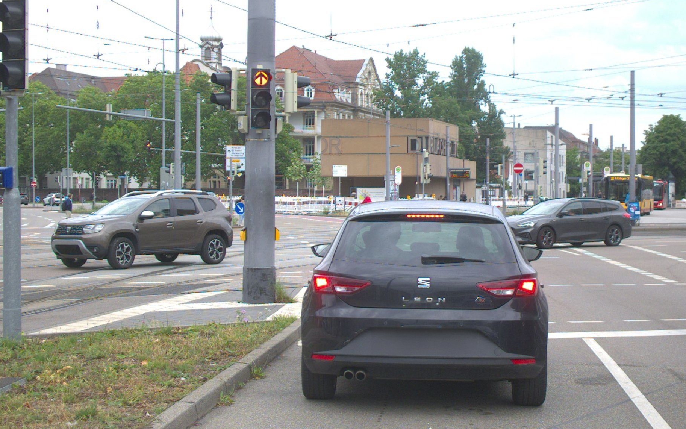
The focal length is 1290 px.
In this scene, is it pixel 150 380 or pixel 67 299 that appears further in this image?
pixel 67 299

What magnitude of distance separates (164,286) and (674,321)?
8977 mm

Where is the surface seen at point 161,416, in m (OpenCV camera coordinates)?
(-1.13, 1.25, 8.03)

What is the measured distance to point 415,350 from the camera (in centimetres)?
857

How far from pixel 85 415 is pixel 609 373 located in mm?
4878

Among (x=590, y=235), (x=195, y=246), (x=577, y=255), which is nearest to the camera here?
(x=195, y=246)

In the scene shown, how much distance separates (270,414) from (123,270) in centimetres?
1760

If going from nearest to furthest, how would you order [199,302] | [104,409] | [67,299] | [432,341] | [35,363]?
1. [104,409]
2. [432,341]
3. [35,363]
4. [199,302]
5. [67,299]

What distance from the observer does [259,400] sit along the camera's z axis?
9.25 meters

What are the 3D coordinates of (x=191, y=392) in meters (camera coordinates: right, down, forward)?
(-1.07, 1.24, 9.06)

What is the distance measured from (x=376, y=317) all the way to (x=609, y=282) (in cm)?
1522

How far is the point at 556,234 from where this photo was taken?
3720cm

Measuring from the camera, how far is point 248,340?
12004mm

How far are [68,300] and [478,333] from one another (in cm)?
1122

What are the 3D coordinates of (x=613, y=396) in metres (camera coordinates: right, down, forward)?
(2.05, 1.37, 9.74)

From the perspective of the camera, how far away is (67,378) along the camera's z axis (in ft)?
31.2

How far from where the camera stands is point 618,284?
23.2 m

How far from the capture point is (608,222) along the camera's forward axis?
38.0m

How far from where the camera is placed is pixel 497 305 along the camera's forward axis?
8537 millimetres

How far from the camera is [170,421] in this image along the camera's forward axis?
767cm

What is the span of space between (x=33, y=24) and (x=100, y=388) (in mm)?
3816

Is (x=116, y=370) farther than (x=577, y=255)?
No
